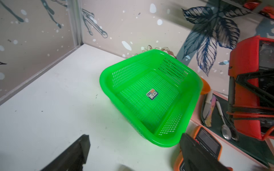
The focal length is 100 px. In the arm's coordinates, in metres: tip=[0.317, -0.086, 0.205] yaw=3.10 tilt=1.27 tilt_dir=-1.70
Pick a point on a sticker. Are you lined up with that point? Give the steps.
Sticker: pixel (152, 94)
Going straight down, the gripper lands at: (112, 166)
Error right in the image: about 0.127 m
Error up in the image: about 0.224 m
Image right, in the arm's axes = (cos(yaw), sin(yaw)) = (cos(3.10), sin(3.10)) = (-0.999, 0.042)
Image up, in the arm's axes = (-sin(yaw), cos(yaw)) = (-0.042, -0.999)
Move = error right * image right + error up * image up = 0.127 * (-0.999, 0.042) + 0.224 * (-0.042, -0.999) = (-0.136, -0.218) m
Goal = tip + move = (0.317, -0.086) + (-0.136, -0.218) = (0.181, -0.304) m
Length of the move = sqrt((-0.136)^2 + (-0.218)^2) = 0.257 m
Lined up (within 0.02 m)? 0.257 >= 0.02, so no
